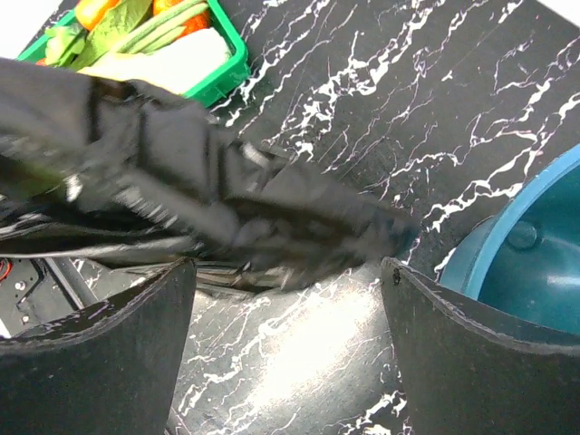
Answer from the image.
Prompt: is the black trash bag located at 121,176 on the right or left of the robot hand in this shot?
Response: Left.

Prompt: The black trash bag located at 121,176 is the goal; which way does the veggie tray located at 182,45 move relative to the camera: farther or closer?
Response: Closer.

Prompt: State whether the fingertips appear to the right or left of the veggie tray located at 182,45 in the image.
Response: Right.

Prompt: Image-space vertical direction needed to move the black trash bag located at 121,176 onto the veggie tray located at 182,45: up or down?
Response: Up.

